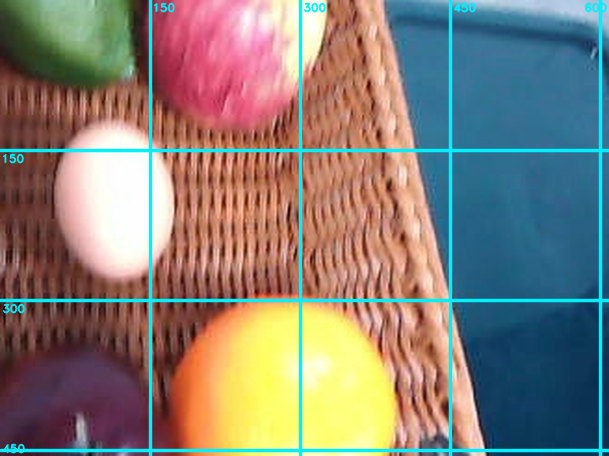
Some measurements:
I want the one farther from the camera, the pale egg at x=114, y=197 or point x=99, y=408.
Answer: pale egg at x=114, y=197
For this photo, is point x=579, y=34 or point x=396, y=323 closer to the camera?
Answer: point x=396, y=323
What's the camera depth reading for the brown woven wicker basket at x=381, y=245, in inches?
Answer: 13.0
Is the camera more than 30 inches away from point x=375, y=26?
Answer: No.
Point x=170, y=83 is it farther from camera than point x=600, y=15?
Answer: No.
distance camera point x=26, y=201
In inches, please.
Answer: 12.8
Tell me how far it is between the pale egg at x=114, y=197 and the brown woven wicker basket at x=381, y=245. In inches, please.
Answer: 4.1
